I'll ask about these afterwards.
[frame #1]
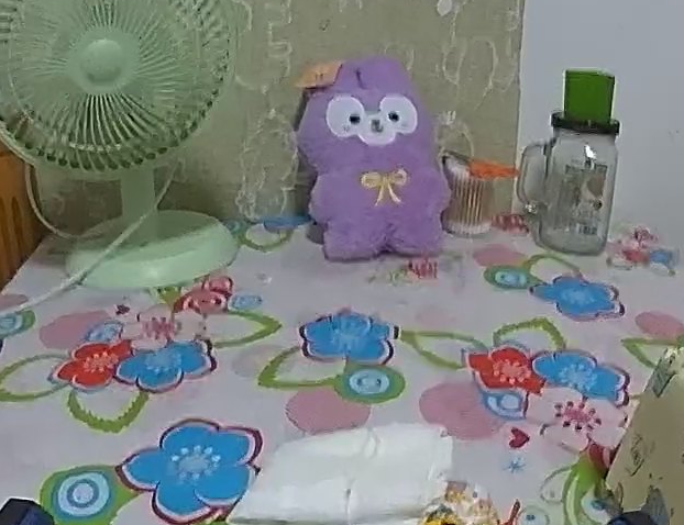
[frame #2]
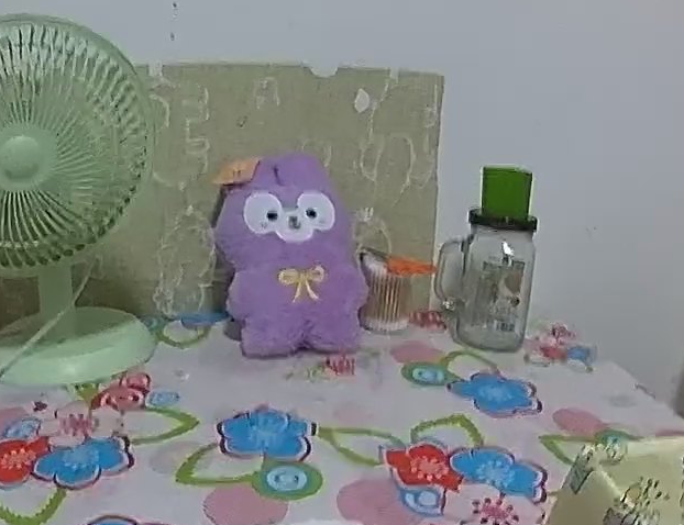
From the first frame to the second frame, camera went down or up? up
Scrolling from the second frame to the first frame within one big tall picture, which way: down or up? down
